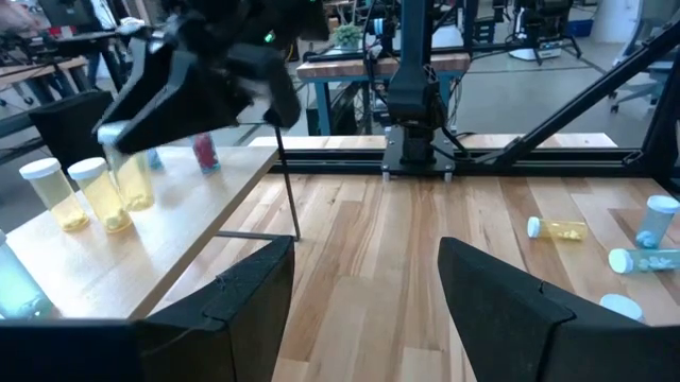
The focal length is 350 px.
**Question:** the point at (x=351, y=110) or the point at (x=234, y=101) nearer to camera
**Answer:** The point at (x=234, y=101)

**Question:** the point at (x=604, y=197) or the point at (x=350, y=299) nearer to camera
**Answer:** The point at (x=350, y=299)

**Question:** the point at (x=241, y=342) or the point at (x=140, y=218) nearer to camera
**Answer:** The point at (x=241, y=342)

**Question:** What is the distance between the camera and the point at (x=90, y=29) (cm)?
**Answer:** 340.5 centimetres

